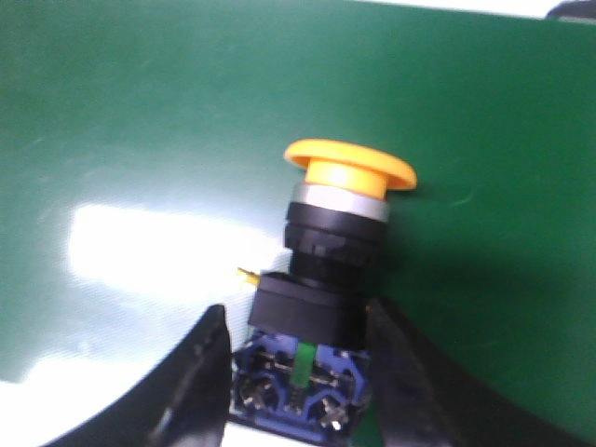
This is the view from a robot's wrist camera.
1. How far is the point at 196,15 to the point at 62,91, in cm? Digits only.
5
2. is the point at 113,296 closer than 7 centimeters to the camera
no
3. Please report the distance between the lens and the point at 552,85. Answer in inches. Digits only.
6
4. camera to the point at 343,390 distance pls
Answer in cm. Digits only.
11
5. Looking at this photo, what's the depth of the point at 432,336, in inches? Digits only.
6
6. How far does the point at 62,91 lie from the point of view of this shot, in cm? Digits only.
16
